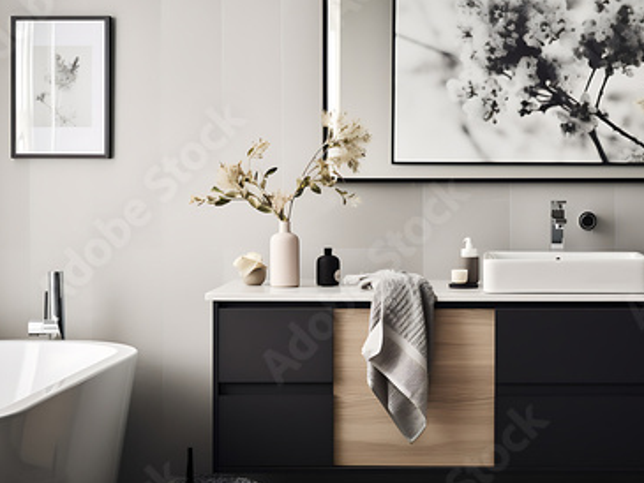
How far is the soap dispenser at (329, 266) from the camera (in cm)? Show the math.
Edge pixels: (328, 247), (328, 286)
Actual size ≈ 12.6 cm
Size in pixels = 286 − 247 = 39 px
Focal length ≈ 850 px
Depth = focal length × actual size / size in pixels = 850 × 12.6 / 39 = 274.6 cm
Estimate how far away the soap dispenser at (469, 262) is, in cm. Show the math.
Edge pixels: (465, 237), (476, 286)
Actual size ≈ 15.8 cm
Size in pixels = √((476 − 465)² + (286 − 237)²) = 50 px
Depth = focal length × actual size / size in pixels = 850 × 15.8 / 50 = 268.6 cm
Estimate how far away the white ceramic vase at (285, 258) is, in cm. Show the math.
Edge pixels: (284, 220), (283, 287)
Actual size ≈ 21.2 cm
Size in pixels = √((284 − 283)² + (287 − 220)²) = 67 px
Depth = focal length × actual size / size in pixels = 850 × 21.2 / 67 = 269.0 cm
